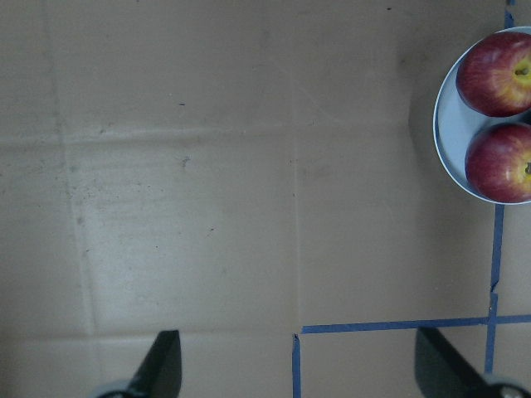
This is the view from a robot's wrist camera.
Without any mirroring error, which side of the gripper does the apple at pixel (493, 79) show up on in the camera image, right or left? -> right
If something struck the plate at pixel (456, 123) on its left as seen in the photo, would the plate at pixel (456, 123) move toward the middle or the edge of the frame? -> the edge
